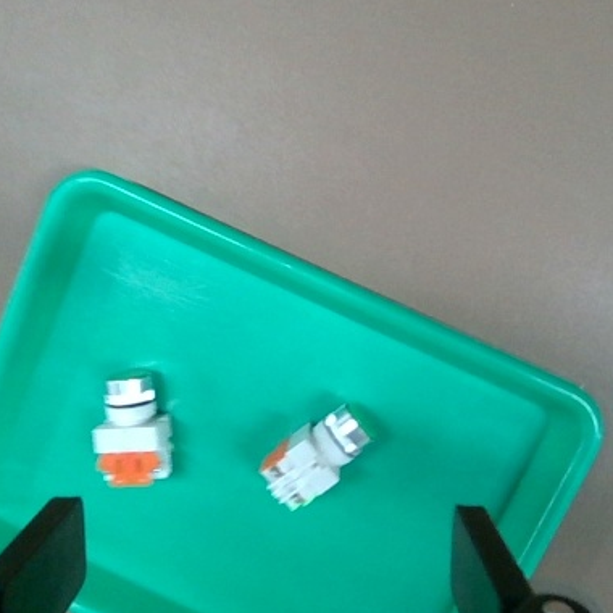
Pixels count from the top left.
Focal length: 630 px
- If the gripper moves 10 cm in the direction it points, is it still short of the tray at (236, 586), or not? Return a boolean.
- True
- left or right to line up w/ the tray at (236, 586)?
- Left.
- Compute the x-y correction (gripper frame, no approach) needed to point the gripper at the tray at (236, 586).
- Left: 3.5 cm; down: 13.5 cm.
